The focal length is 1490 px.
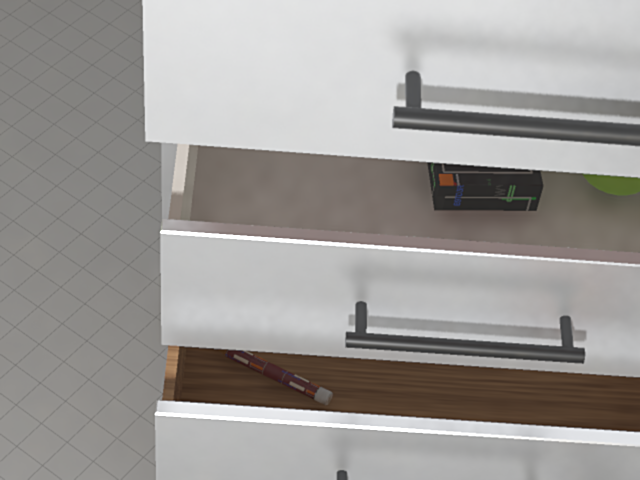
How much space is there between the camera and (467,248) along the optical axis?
968 mm

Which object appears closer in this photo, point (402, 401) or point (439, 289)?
point (439, 289)

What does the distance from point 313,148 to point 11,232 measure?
1.902 feet

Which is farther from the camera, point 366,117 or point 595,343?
point 595,343

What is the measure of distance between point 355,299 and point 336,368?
0.223 meters

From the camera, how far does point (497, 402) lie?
1.209 meters

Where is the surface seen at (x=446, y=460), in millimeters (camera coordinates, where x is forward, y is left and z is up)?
(1068, -90, -158)

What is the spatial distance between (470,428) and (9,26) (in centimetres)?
68.7

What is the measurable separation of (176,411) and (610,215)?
14.75 inches

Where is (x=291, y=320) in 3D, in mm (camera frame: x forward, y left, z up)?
(1025, 20, -55)

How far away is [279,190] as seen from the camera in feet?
3.778

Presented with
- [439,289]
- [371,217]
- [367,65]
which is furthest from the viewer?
[371,217]

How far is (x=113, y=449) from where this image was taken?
1.172 meters

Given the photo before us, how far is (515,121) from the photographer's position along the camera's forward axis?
72.8 cm

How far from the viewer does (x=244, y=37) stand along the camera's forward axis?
0.734 metres

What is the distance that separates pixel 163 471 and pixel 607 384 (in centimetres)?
38.0

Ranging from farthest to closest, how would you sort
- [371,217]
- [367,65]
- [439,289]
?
[371,217] → [439,289] → [367,65]

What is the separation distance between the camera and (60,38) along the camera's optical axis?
1.470 m

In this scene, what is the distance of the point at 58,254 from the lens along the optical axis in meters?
1.294

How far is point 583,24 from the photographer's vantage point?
72.2cm

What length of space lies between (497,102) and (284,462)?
406mm

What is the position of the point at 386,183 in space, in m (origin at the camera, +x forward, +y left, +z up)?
(1.165, -0.052, 0.044)

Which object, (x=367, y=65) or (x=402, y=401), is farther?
(x=402, y=401)
